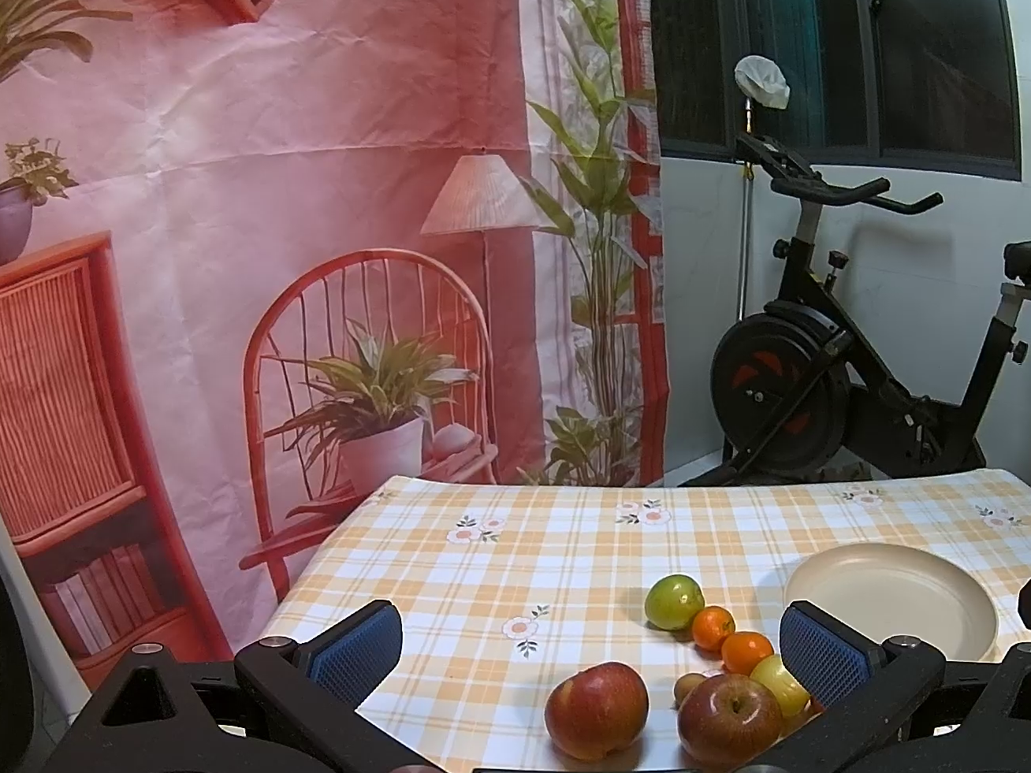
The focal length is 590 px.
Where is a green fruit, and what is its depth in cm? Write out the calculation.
Pixel: (672, 600)
Opposite edges: (654, 625), (692, 580)
Size in pixels = sqrt((692 - 654)^2 + (625 - 580)^2) = 59 px
Actual size: about 4.8 cm
Distance from the camera = focal length * actual size / size in pixels = 590 * 4.8 / 59 = 48.0 cm
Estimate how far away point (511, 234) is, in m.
0.88
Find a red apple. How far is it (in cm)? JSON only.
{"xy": [598, 711], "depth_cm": 33.8}
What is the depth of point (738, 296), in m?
1.82
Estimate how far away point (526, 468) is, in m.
1.04
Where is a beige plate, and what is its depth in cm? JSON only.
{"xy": [883, 589], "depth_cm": 48.4}
